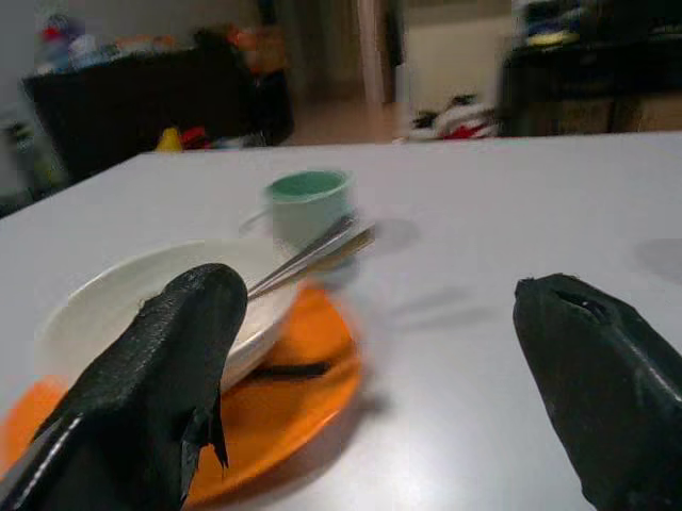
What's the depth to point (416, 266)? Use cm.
40.9cm
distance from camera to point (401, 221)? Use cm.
49.1cm
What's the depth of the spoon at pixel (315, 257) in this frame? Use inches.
11.6in
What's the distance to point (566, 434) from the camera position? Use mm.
80mm
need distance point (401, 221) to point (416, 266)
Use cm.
9.5cm
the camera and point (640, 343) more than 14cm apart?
nope
